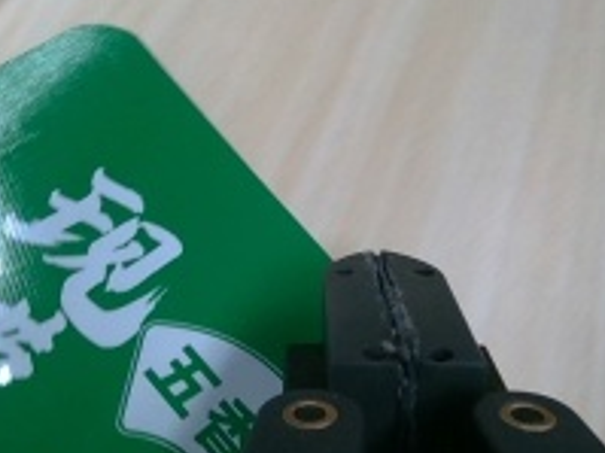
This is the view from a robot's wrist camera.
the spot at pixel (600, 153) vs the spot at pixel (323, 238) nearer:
the spot at pixel (323, 238)
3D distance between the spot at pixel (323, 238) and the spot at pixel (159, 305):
1.2 inches
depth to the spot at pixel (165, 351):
4.2 inches
